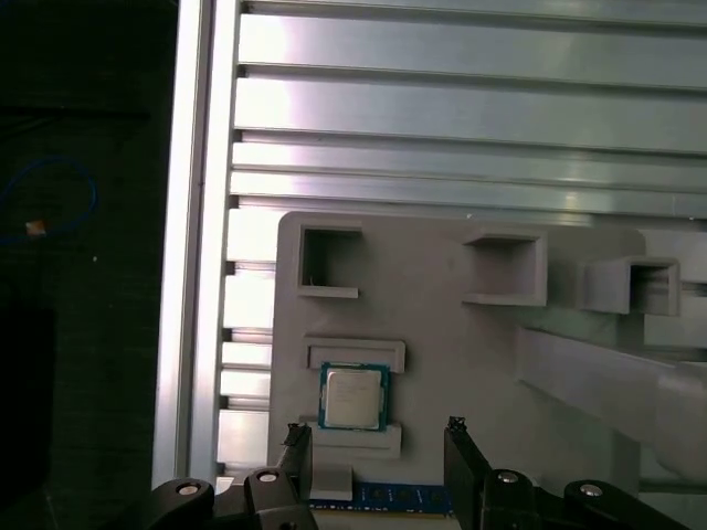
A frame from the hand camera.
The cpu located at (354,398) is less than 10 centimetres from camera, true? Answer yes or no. No.
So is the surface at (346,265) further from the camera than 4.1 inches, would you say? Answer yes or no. Yes.
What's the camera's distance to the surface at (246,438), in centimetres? ~25.8 centimetres.
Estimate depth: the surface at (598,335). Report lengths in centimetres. ~25.6 centimetres.
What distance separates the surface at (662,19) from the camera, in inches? ~10.5 inches.
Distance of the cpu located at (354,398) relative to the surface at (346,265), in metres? ~0.074 metres.
